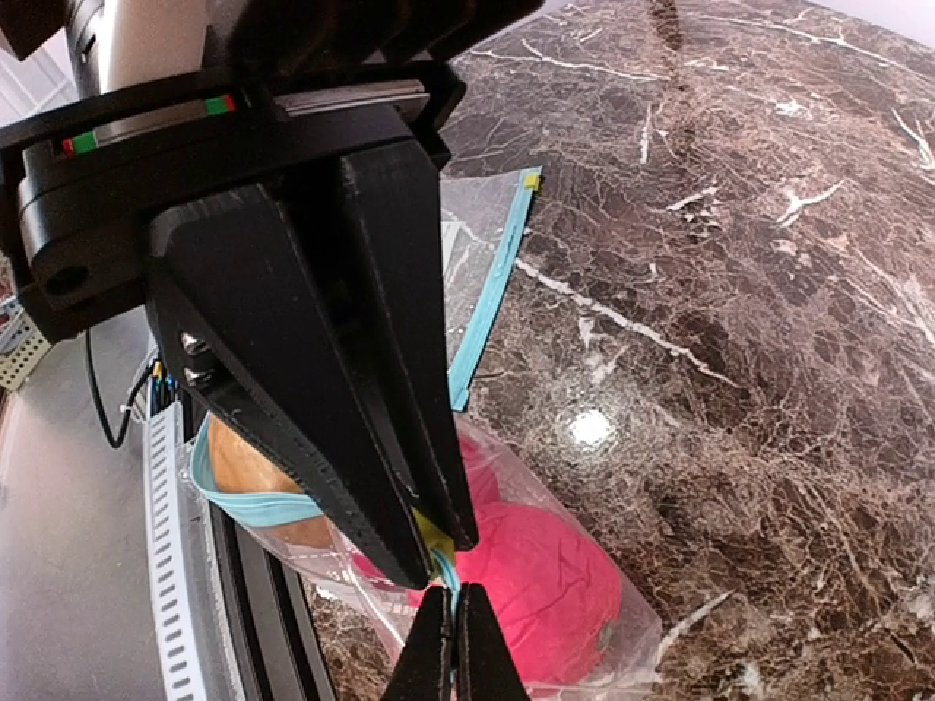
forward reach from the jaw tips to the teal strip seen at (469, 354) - 19.4cm.
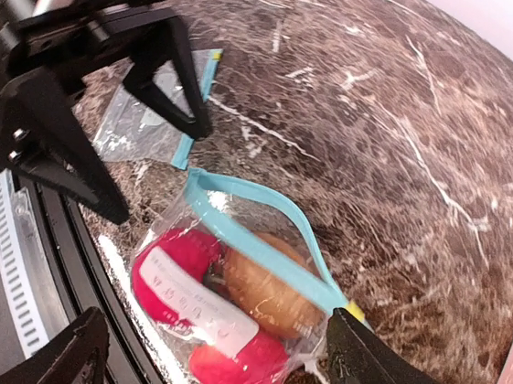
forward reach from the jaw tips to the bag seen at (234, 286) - 7.9cm.
